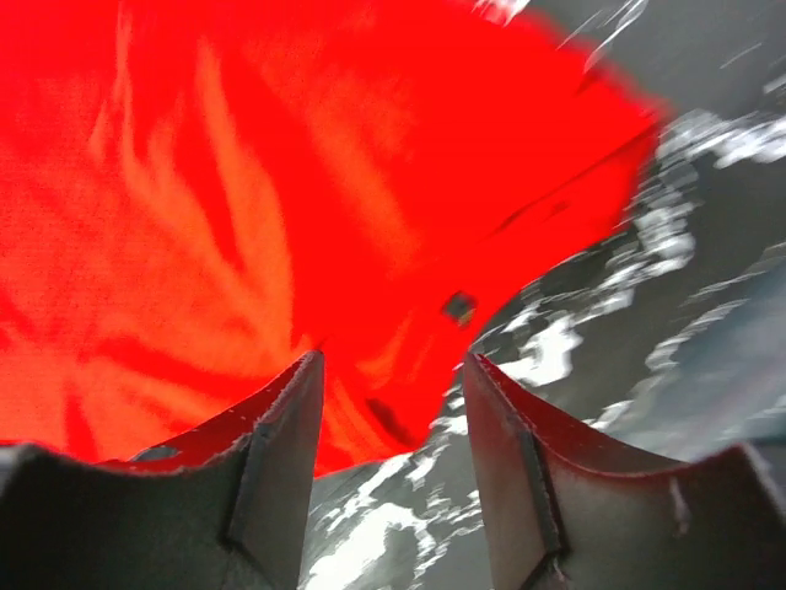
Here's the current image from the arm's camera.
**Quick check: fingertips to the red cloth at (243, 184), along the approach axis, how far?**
125 mm

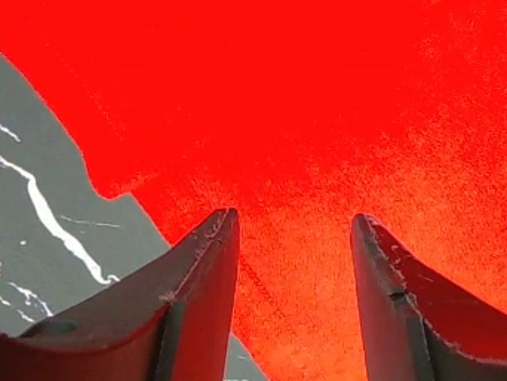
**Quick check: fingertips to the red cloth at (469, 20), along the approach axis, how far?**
45 mm

